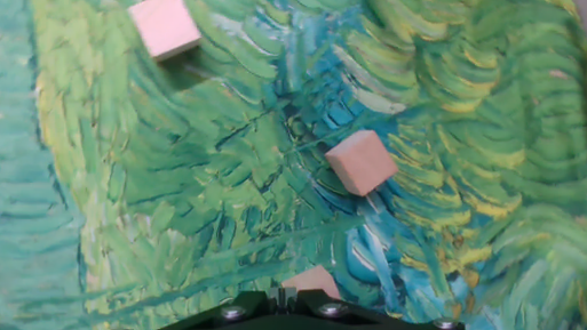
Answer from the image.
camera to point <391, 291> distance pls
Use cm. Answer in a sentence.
The camera is 35.8 cm from point <391, 291>.
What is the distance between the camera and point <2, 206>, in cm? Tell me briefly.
Roughly 30.5 cm from the viewpoint.
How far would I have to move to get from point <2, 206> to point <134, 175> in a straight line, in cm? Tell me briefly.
Just about 7.6 cm.
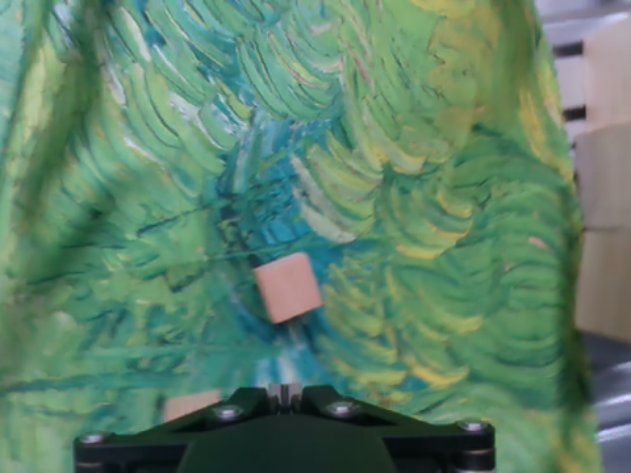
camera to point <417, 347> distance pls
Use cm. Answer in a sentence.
The camera is 36.8 cm from point <417, 347>.
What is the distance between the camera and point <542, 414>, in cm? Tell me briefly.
Roughly 37.9 cm from the viewpoint.
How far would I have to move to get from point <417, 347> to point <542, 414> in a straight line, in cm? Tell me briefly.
Just about 9.1 cm.
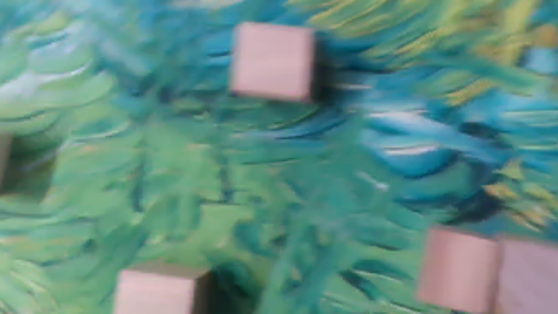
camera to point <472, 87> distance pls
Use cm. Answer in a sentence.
The camera is 33.2 cm from point <472, 87>.
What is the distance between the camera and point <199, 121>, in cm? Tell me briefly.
Roughly 35.2 cm from the viewpoint.
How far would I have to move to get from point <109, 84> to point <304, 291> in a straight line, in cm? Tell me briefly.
Just about 12.8 cm.
